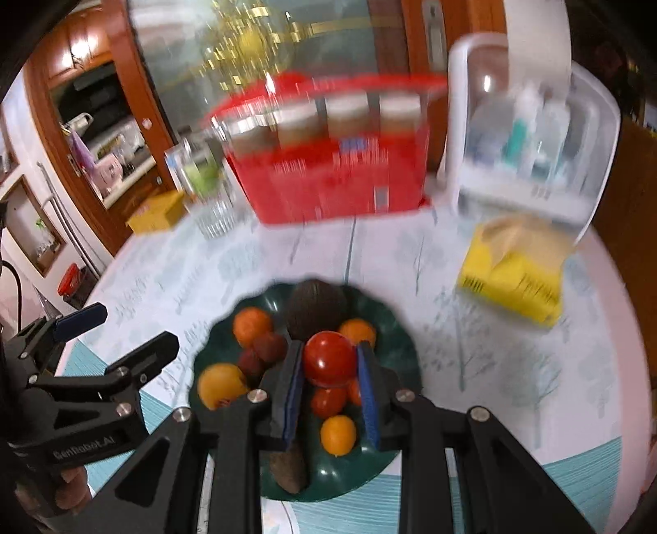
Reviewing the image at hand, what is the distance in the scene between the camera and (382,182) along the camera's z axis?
1.093ft

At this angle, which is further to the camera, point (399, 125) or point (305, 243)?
point (305, 243)

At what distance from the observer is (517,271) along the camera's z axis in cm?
21.3

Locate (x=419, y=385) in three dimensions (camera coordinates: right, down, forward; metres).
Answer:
(0.079, 0.091, 0.198)

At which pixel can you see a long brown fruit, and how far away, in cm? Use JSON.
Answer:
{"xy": [287, 468], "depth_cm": 16.3}

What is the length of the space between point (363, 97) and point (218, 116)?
0.20 m

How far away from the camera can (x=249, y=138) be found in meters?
0.28

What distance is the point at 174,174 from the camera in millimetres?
536

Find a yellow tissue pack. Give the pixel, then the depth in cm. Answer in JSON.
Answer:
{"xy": [513, 283], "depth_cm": 21.2}

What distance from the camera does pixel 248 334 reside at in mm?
251

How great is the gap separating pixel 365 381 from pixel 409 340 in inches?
5.89

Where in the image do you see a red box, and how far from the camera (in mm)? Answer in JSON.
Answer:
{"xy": [329, 181], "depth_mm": 333}

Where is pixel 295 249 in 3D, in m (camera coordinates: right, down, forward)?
(-0.053, -0.051, 0.375)

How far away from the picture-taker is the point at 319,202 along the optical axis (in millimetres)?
368

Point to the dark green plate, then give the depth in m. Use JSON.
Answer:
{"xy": [405, 349], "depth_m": 0.227}

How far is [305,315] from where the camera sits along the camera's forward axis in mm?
237

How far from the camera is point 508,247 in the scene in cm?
20.7

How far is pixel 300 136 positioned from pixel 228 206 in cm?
21.7

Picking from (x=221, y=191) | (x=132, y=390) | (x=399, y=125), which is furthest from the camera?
(x=221, y=191)

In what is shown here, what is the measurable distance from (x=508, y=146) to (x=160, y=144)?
80.9cm

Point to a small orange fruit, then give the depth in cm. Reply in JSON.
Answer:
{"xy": [337, 434], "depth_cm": 18.0}

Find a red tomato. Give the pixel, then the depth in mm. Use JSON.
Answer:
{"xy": [330, 357], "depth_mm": 107}

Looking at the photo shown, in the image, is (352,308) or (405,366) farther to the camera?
(352,308)
